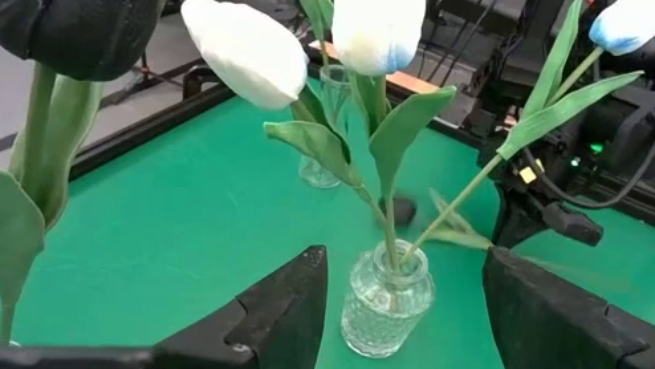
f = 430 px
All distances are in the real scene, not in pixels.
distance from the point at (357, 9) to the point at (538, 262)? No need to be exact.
approx 463mm
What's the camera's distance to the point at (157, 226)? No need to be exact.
Its depth is about 446mm.
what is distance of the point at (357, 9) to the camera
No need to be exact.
142mm or so.
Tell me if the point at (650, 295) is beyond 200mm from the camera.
Yes.
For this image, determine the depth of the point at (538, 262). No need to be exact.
The camera is 502mm from the point at (538, 262).
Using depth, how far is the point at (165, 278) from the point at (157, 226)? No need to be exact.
Just about 67mm.
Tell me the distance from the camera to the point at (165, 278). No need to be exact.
The camera is 401mm from the point at (165, 278).
